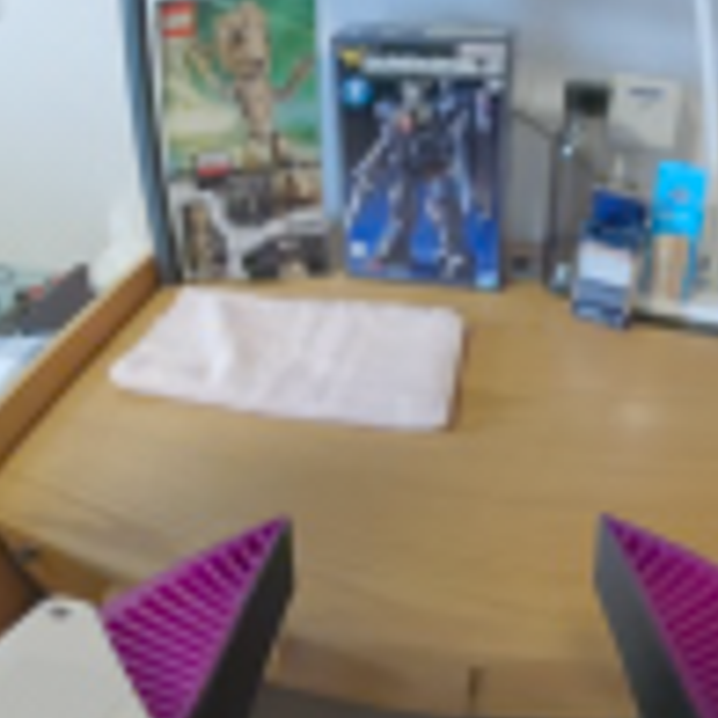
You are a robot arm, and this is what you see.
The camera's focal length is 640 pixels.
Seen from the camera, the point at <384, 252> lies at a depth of 30.6 inches.
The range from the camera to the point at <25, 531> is 19.3 inches.
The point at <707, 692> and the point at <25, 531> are 21.6 inches apart.
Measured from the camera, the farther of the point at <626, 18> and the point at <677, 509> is the point at <626, 18>.
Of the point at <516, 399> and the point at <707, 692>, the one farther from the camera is the point at <516, 399>.
